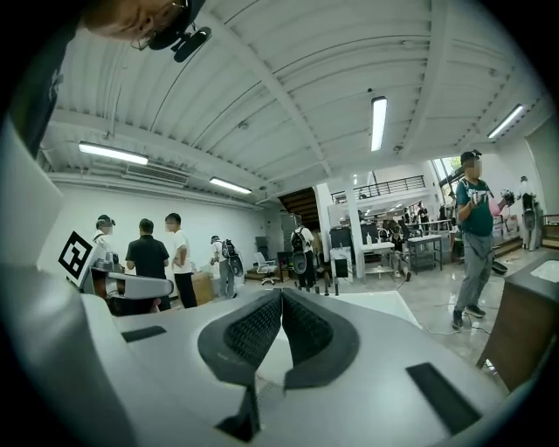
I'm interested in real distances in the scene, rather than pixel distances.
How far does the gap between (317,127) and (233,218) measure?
3.69 m

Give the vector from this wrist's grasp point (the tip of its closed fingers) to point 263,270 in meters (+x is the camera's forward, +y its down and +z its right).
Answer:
(4.011, 1.513, -0.594)

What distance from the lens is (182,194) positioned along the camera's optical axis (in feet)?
8.74

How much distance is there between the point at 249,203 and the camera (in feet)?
15.63

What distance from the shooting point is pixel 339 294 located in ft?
3.88

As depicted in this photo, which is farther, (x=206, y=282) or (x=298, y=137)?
(x=206, y=282)

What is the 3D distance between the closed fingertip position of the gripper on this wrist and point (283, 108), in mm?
2175

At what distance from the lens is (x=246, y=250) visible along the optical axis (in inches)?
183.78

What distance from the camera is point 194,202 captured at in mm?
3279

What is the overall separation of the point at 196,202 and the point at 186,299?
269.6 centimetres

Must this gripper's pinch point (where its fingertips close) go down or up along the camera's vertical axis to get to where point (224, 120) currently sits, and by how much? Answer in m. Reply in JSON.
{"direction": "up", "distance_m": 1.532}

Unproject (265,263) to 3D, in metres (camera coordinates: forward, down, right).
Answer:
(4.322, 1.391, -0.536)

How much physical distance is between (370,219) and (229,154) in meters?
4.25

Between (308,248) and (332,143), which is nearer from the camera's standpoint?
(332,143)

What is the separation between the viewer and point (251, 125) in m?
1.75

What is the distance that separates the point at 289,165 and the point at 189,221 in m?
2.98

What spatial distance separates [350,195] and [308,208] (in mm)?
1713

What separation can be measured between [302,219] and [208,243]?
10.907 feet

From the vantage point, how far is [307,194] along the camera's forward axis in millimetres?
4623

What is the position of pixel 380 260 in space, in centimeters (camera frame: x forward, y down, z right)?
(285.3, 98.8, 252.7)

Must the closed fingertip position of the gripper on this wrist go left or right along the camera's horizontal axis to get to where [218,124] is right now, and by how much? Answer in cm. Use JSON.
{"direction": "left", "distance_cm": 93.4}

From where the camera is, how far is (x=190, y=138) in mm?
1705

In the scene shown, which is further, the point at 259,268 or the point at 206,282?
the point at 259,268

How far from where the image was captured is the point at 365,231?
10.241 feet

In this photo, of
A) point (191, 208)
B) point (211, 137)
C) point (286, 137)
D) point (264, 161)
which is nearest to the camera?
point (211, 137)

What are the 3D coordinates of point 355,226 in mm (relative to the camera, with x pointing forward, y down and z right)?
(3184, 116, 1938)

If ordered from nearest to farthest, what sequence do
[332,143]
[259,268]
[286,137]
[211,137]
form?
[211,137] → [286,137] → [332,143] → [259,268]
